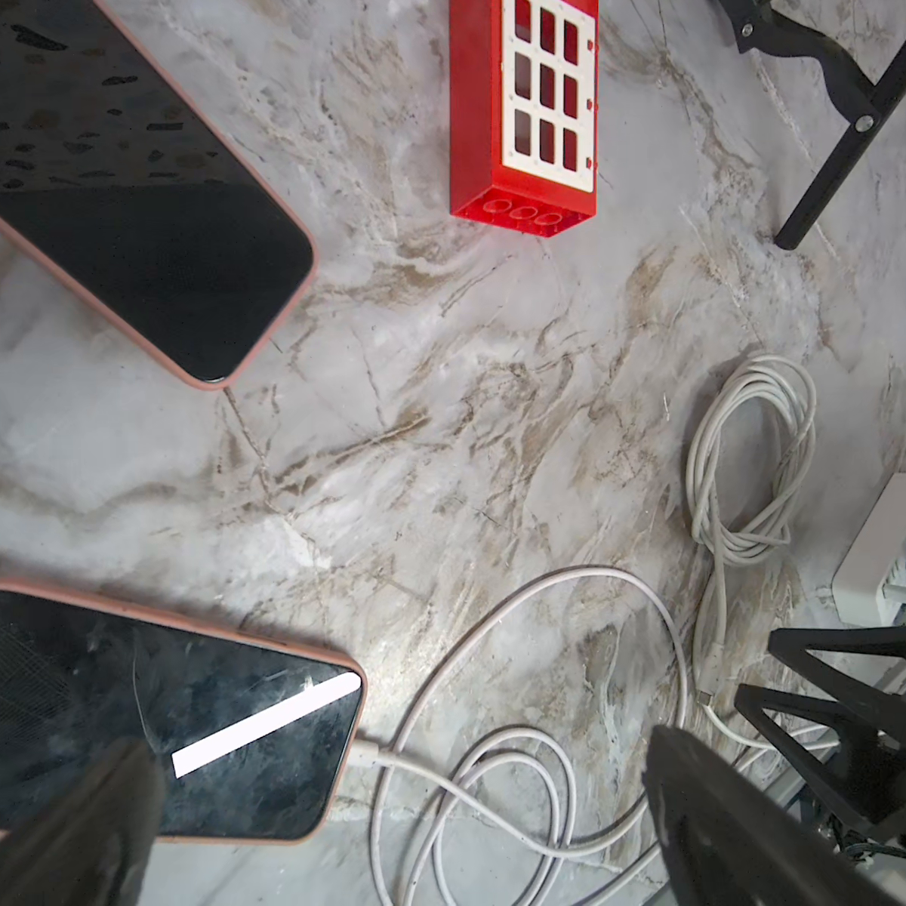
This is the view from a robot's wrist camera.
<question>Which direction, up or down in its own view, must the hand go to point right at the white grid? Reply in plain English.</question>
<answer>Should be up.</answer>
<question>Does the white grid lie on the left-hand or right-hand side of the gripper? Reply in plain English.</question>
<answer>Looks like right.</answer>
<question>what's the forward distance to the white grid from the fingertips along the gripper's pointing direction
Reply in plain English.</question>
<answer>The white grid is 20.5 centimeters ahead.</answer>
